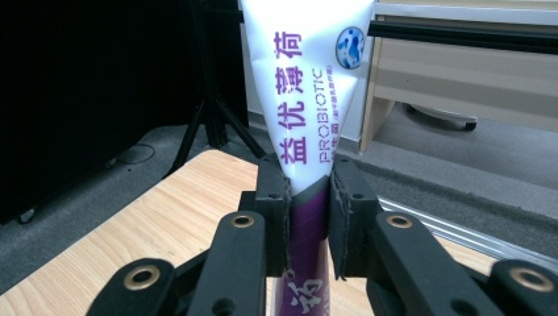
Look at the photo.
Does the spot at (521, 107) lie beyond 0.4 m of the camera? Yes or no?
yes
Does the spot at (162, 294) lie beyond 0.028 m of the camera? Yes or no?
yes
Does the spot at (220, 119) lie beyond 2.8 m of the camera? Yes or no?
no
Does the spot at (350, 48) lie beyond 0.04 m of the camera? Yes or no?
yes
Does the spot at (229, 34) lie beyond 0.8 m of the camera? Yes or no?
yes
Does the spot at (211, 134) lie beyond 0.8 m of the camera? Yes or no?
yes
How far away from the viewer does the spot at (232, 136) sit?
about 1.79 m
